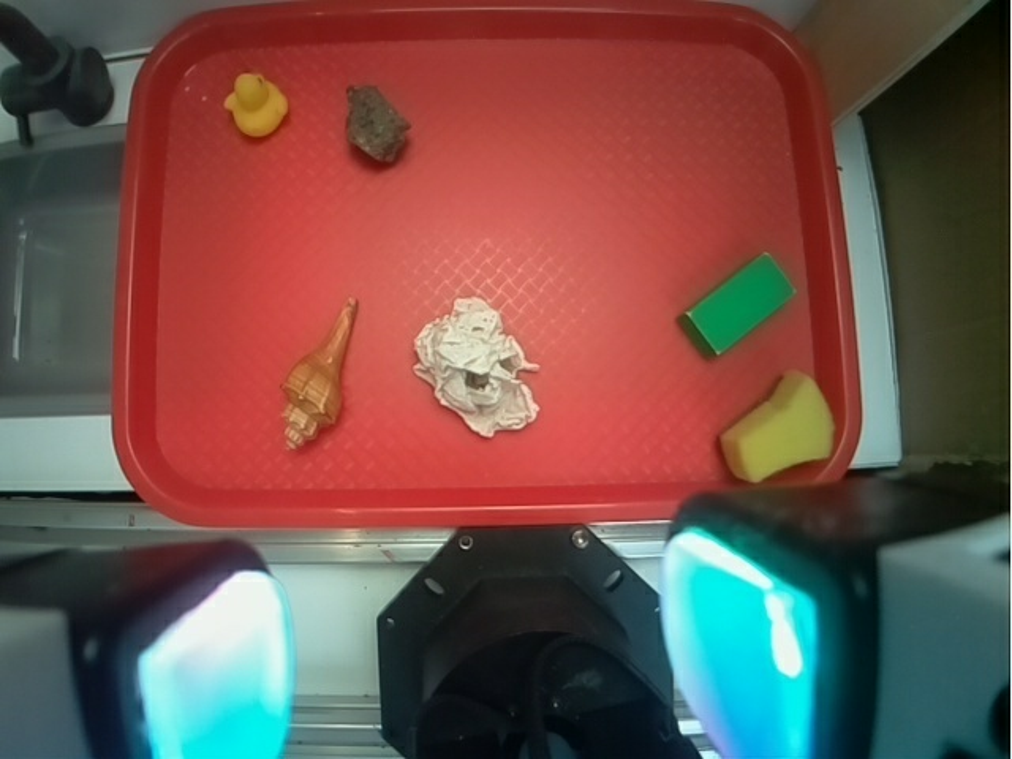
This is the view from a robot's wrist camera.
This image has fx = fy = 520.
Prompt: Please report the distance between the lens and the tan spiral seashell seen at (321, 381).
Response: 10.7 inches.

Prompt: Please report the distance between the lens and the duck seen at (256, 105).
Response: 11.2 inches.

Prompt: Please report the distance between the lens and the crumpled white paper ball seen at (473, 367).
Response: 10.9 inches.

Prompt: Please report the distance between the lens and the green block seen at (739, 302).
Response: 11.1 inches.

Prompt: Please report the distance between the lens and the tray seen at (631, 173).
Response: 11.7 inches.

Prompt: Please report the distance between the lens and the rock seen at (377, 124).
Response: 11.2 inches.

